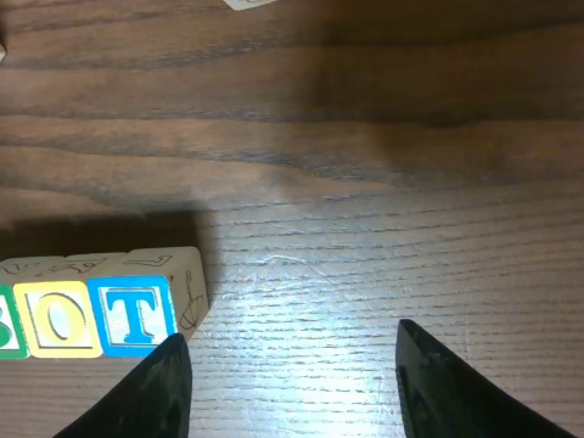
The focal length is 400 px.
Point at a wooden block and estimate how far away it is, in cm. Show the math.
Location: (147, 292)
Edge pixels: (94, 312), (205, 290)
Apparent size = √((205 − 94)² + (312 − 290)²) = 113 px
True size ≈ 4.0 cm
Depth = focal length × true size / apparent size = 400 × 4.0 / 113 = 14.2 cm
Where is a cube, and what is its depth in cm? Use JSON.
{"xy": [50, 293], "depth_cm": 13.7}
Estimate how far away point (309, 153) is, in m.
0.141
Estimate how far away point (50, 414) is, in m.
0.190
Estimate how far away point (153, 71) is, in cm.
14.3
